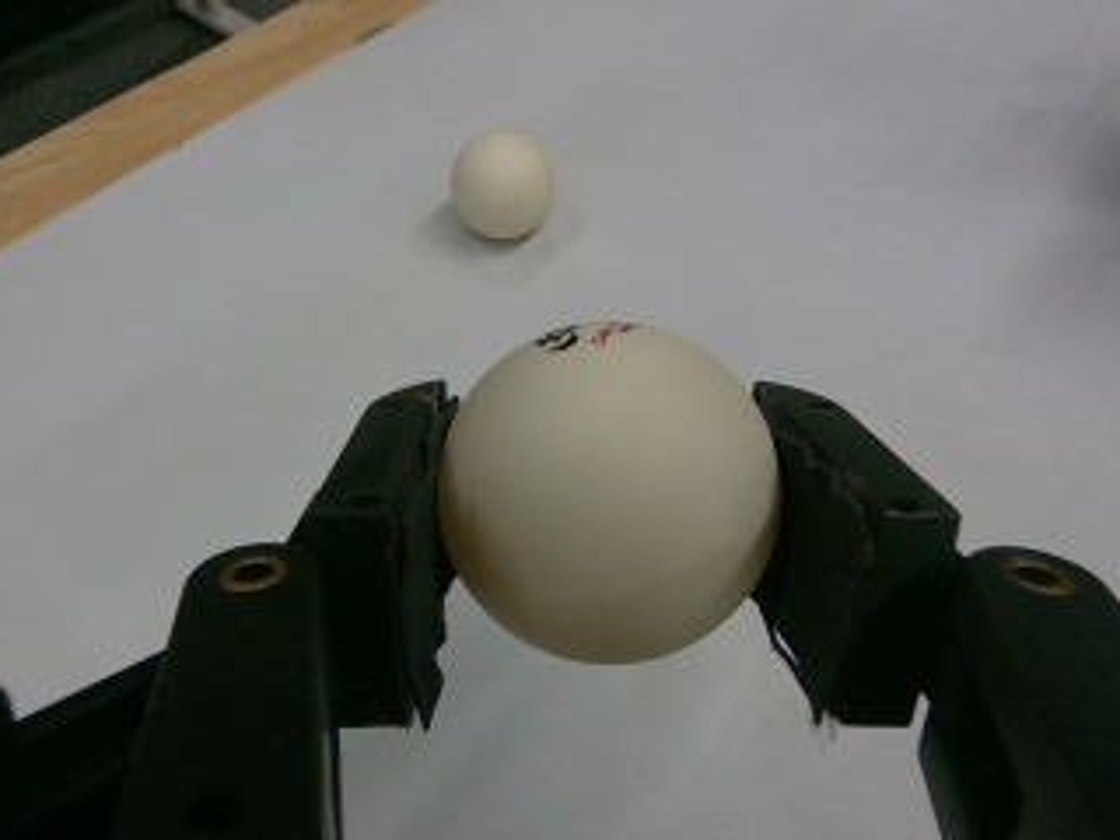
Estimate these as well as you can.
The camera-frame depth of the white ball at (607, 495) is 6.8 cm.
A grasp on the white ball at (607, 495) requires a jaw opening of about 3.3 cm.
